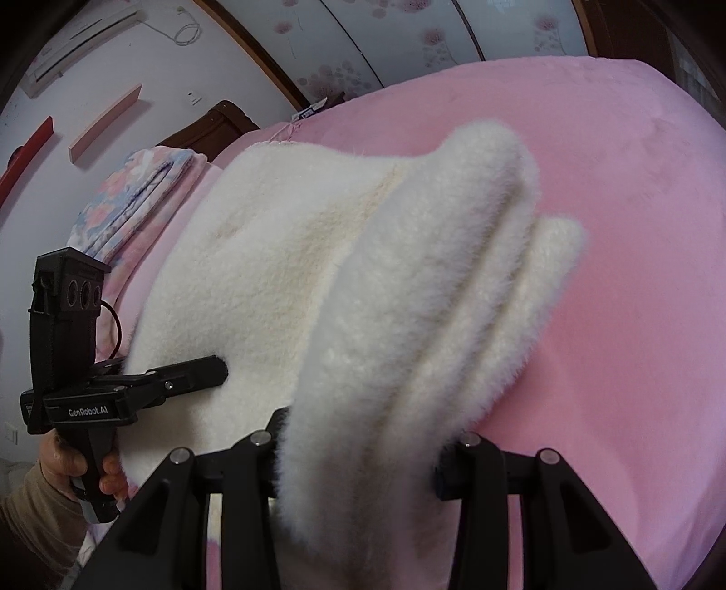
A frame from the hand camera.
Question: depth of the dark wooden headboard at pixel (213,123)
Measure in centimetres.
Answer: 108.9 centimetres

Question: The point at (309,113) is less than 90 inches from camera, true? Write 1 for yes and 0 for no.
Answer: 1

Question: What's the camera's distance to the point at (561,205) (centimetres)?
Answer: 27.3 centimetres

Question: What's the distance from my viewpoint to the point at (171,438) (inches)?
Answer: 5.0 inches

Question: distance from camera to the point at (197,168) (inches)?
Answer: 24.1 inches

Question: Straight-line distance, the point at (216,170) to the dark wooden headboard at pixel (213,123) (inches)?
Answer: 32.6 inches

